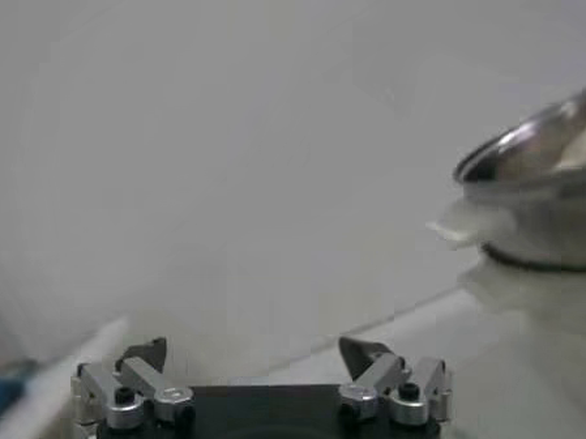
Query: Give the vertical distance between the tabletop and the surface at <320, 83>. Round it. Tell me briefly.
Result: Its height is 38 cm.
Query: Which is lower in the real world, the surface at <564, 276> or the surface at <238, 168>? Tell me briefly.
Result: It's the surface at <564, 276>.
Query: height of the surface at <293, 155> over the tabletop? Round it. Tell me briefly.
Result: It's 30 cm up.
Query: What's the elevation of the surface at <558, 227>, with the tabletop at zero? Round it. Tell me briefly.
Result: Its height is 18 cm.
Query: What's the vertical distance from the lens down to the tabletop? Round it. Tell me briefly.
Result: It's 30 cm up.
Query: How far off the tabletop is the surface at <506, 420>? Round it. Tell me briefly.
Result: Its height is 0 cm.
